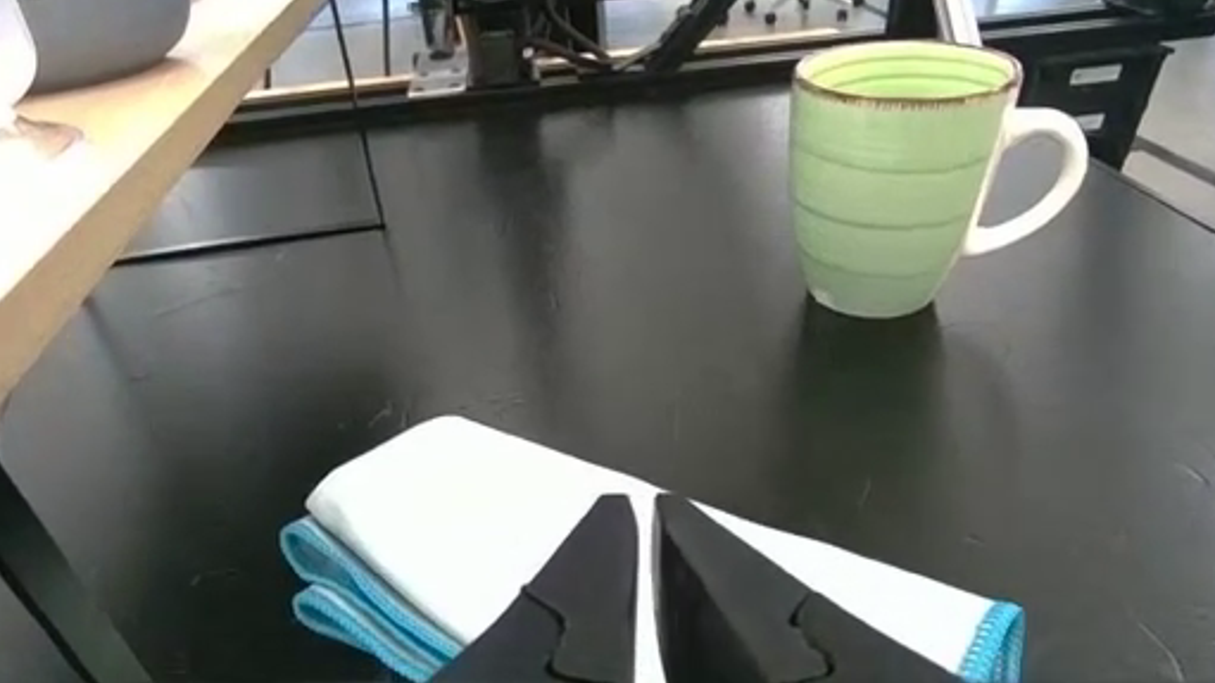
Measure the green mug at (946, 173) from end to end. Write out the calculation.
True span: about 11.8 cm
Endpoints: (793, 188), (1085, 161)
Apparent span = sqrt((1085 - 793)^2 + (188 - 161)^2) = 293 px
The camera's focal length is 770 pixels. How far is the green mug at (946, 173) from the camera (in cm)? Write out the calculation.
Depth = focal length * true span / apparent span = 770 * 11.8 / 293 = 31.0 cm
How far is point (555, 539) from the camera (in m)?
0.25
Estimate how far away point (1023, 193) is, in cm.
44.8
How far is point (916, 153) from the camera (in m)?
0.30
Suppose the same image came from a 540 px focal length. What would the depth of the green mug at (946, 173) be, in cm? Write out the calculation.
Depth = focal length * true span / apparent span = 540 * 11.8 / 293 = 21.7 cm
